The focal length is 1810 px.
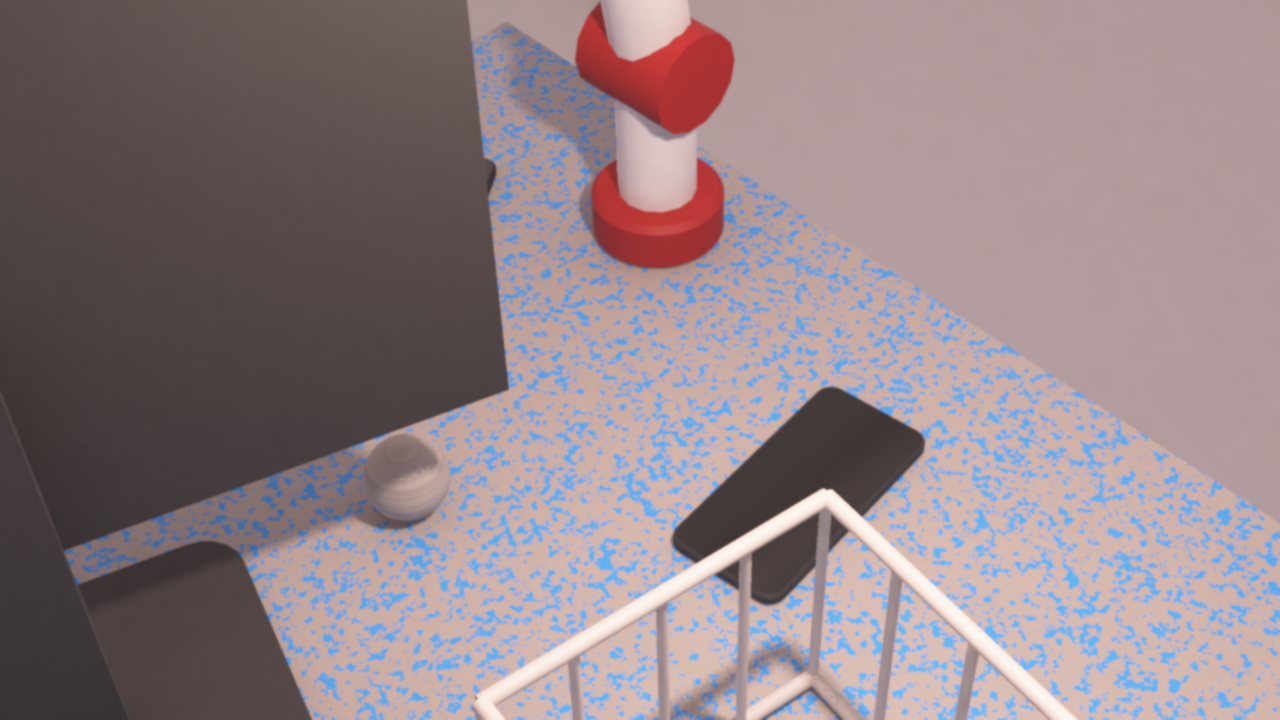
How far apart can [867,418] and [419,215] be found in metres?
0.35

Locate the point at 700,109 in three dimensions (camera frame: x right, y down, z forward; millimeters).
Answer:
(36, -151, 1087)

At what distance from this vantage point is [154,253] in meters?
0.75

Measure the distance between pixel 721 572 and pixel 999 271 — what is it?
1.33 m

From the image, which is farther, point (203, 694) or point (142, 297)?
point (203, 694)

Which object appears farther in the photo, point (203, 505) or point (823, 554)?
point (203, 505)

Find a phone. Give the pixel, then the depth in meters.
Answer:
[792, 471], 1.021 meters

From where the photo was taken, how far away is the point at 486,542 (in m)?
1.00

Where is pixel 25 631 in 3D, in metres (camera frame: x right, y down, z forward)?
(-0.277, 0.123, 0.816)

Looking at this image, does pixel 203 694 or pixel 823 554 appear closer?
pixel 823 554

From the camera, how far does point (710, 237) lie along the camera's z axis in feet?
3.79

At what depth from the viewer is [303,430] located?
851 mm

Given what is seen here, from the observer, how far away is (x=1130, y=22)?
2591 mm

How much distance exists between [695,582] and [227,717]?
10.79 inches

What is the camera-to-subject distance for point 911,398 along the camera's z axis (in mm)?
1070

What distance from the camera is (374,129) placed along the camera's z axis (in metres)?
0.76

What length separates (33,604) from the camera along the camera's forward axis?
2.648 ft

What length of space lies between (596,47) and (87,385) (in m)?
0.42
